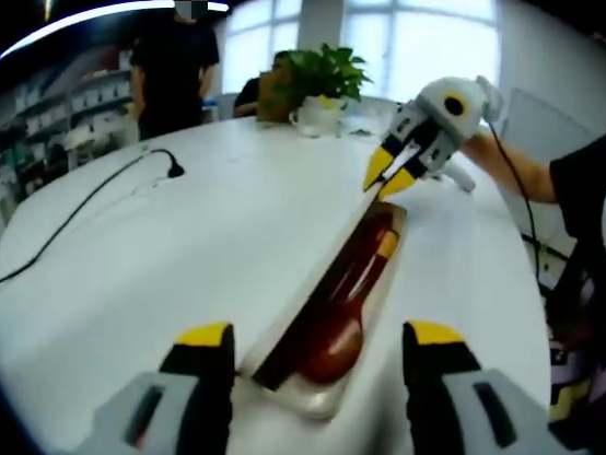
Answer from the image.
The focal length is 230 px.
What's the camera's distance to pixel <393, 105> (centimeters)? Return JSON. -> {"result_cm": 202.8}
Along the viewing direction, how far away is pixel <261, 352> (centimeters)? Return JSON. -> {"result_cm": 10.1}
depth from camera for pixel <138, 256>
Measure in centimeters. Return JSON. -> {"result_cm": 19.9}
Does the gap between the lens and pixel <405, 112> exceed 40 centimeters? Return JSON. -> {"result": false}
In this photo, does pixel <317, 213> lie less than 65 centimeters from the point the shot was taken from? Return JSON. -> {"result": true}
